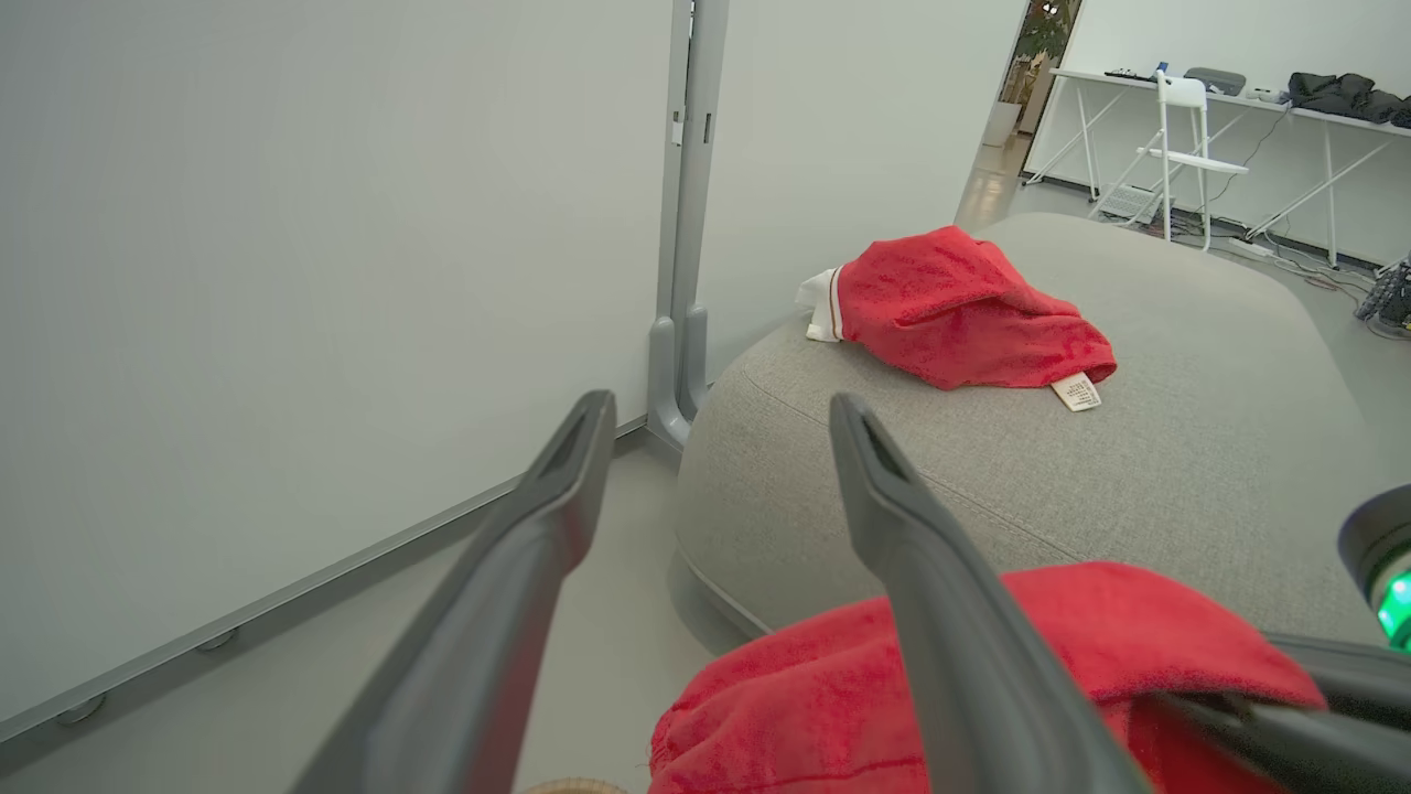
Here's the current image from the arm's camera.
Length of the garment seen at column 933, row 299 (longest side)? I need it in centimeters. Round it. Approximately 23 centimeters
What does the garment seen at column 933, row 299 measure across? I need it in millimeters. Approximately 111 millimeters
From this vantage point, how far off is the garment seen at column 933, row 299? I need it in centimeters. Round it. Approximately 39 centimeters
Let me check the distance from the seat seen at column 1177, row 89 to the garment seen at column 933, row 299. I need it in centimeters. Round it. Approximately 326 centimeters
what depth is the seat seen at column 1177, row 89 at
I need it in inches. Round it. Approximately 98 inches
